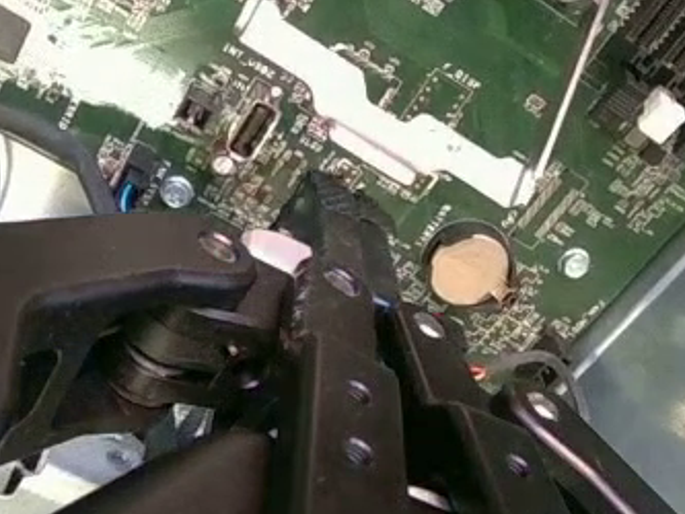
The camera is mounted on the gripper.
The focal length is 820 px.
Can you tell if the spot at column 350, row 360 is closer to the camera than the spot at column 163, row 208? yes
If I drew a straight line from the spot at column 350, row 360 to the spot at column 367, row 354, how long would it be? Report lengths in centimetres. ~1.2 cm
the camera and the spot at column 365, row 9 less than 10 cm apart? no
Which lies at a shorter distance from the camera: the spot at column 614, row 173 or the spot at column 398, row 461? the spot at column 398, row 461
